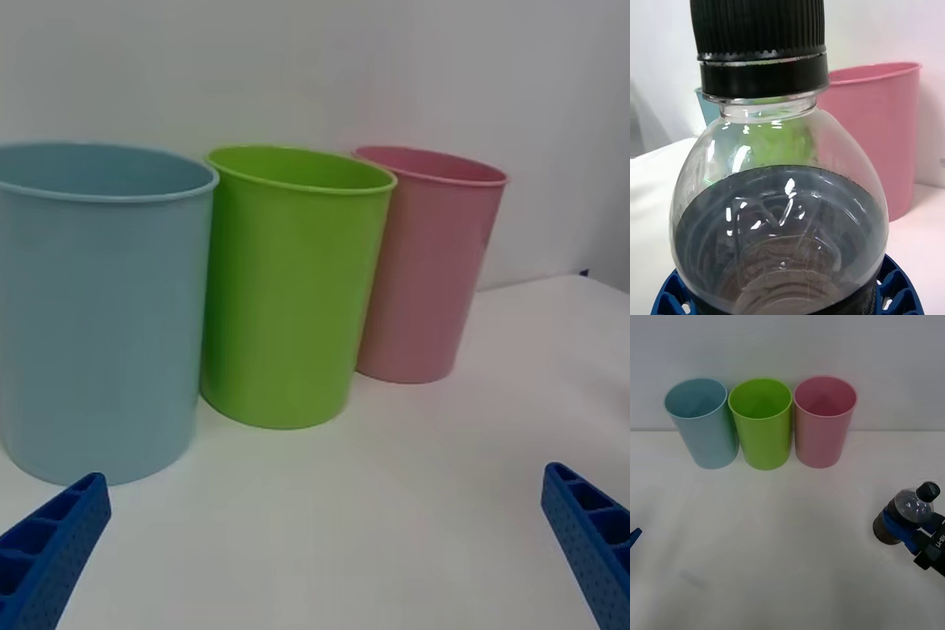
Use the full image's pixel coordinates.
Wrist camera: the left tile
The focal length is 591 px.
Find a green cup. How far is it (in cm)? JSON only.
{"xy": [287, 287], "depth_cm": 47.5}
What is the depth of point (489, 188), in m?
0.565
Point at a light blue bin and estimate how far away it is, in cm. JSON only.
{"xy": [86, 311], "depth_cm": 37.9}
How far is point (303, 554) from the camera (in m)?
0.405
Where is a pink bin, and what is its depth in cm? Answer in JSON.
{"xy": [423, 266], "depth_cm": 58.5}
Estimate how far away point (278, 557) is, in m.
0.401
